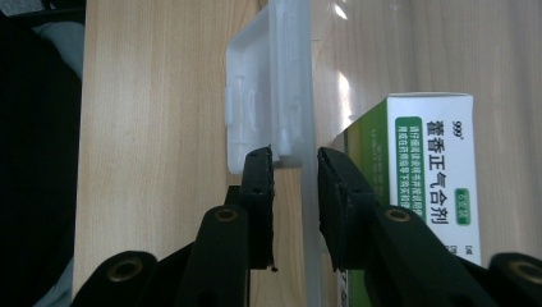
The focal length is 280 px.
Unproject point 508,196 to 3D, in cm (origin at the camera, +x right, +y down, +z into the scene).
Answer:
(15.3, 2.8, 17.8)

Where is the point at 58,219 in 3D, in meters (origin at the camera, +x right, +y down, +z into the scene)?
(-0.196, 0.061, 0.255)

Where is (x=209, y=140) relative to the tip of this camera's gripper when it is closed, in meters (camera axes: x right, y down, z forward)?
(-0.051, -0.016, 0.079)

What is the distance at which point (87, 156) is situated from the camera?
194mm

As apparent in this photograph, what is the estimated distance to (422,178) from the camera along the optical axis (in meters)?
0.089

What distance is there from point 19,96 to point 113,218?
0.514 ft

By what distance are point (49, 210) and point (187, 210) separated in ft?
0.515

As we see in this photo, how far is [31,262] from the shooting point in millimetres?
244

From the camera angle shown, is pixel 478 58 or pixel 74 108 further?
pixel 74 108

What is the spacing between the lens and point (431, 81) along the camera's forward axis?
188mm

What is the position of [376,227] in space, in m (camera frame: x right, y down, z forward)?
(0.025, 0.018, 0.066)

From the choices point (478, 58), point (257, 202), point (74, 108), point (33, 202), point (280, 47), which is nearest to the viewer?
point (257, 202)

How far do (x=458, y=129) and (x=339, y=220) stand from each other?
0.171ft

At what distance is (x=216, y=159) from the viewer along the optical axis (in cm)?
19.0

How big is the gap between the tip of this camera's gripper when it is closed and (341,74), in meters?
0.108

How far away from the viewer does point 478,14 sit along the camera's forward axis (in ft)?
0.628

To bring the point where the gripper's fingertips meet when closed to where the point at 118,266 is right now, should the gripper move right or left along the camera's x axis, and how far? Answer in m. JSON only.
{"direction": "left", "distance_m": 0.040}

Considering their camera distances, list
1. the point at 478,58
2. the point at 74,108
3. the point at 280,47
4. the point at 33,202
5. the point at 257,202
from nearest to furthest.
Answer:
the point at 257,202 → the point at 280,47 → the point at 478,58 → the point at 33,202 → the point at 74,108

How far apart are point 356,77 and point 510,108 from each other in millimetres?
104

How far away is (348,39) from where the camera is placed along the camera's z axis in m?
0.194

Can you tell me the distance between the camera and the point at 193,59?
7.81 inches

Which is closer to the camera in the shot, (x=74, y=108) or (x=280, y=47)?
(x=280, y=47)

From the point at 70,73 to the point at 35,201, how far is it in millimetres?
127

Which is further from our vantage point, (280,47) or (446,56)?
(446,56)

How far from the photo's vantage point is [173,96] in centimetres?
19.6

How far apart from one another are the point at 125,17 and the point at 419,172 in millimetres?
220

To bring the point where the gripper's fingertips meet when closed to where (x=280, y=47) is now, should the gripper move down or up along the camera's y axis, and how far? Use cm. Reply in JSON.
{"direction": "up", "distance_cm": 4.2}
